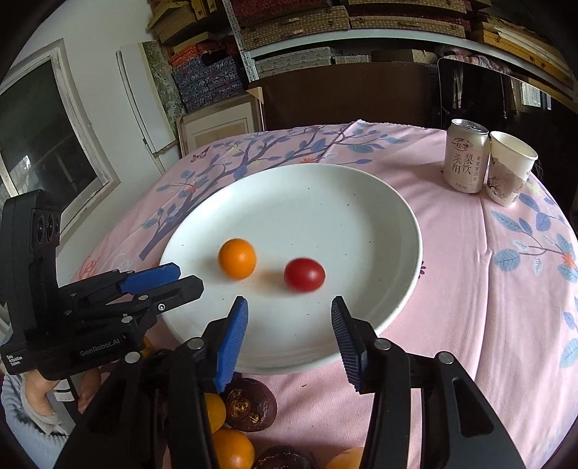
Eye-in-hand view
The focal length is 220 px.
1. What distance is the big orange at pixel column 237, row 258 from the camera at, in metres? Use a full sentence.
The big orange at pixel column 237, row 258 is at a depth of 0.188m.
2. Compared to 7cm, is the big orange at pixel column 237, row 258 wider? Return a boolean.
false
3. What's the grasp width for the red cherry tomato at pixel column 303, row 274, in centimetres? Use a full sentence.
A grasp on the red cherry tomato at pixel column 303, row 274 requires a jaw opening of about 3.2cm.
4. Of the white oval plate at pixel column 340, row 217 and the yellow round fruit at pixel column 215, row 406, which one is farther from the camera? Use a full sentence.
Out of the yellow round fruit at pixel column 215, row 406 and the white oval plate at pixel column 340, row 217, the one further from the camera is the white oval plate.
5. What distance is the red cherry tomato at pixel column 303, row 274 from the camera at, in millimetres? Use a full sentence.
The distance between the lens and the red cherry tomato at pixel column 303, row 274 is 168mm.
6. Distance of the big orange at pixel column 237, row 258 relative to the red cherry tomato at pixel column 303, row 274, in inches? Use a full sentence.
A straight line from the red cherry tomato at pixel column 303, row 274 to the big orange at pixel column 237, row 258 would be 2.4in long.
